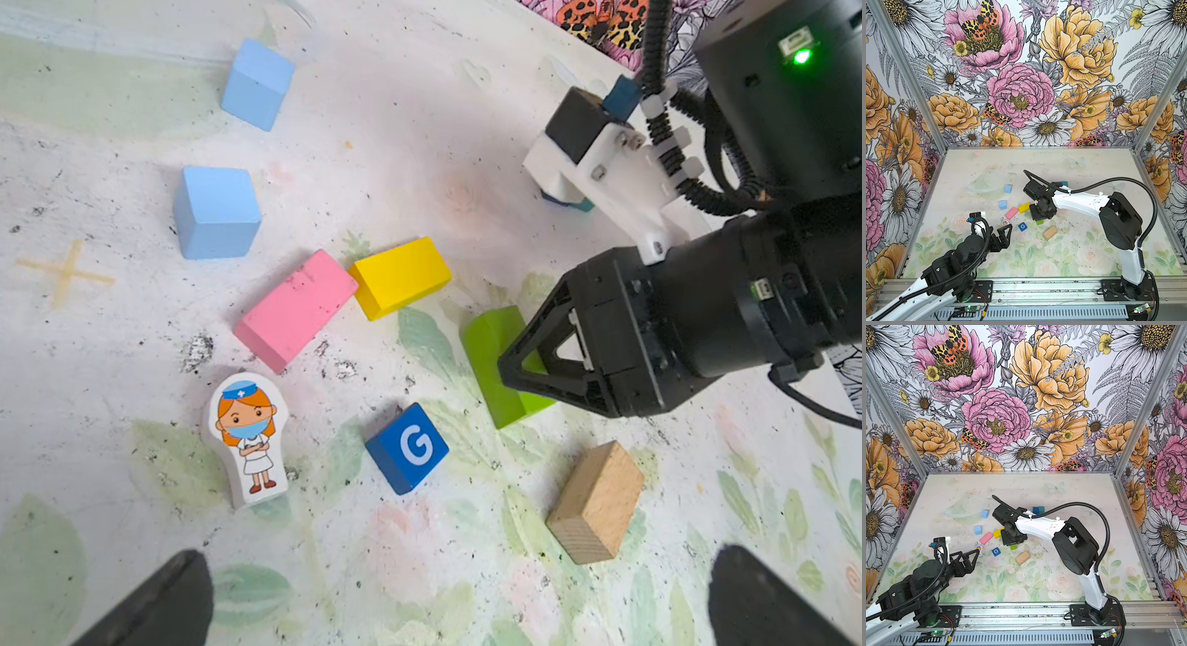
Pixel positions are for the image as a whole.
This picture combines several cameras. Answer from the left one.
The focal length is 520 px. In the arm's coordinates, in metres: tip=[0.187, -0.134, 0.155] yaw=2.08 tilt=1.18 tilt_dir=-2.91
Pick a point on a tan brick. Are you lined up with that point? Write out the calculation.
Tan brick: at (594, 504)
Going straight down, the gripper lands at: (244, 640)
Offset right in the image ≈ 0.165 m
Offset up in the image ≈ 0.060 m
Image right, in the arm's axes = (cos(yaw), sin(yaw)) = (cos(2.08), sin(2.08)) = (-0.487, 0.873)
Image up, in the arm's axes = (-sin(yaw), cos(yaw)) = (-0.873, -0.487)
Move = offset right × image right + offset up × image up = 0.165 × (-0.487, 0.873) + 0.060 × (-0.873, -0.487) = (-0.133, 0.115) m
Goal = tip + move = (0.187, -0.134) + (-0.133, 0.115) = (0.054, -0.019) m
Distance to move = √((-0.133)² + 0.115²) = 0.176 m
Lined up (within 0.02 m)? 0.176 ≥ 0.02, so no
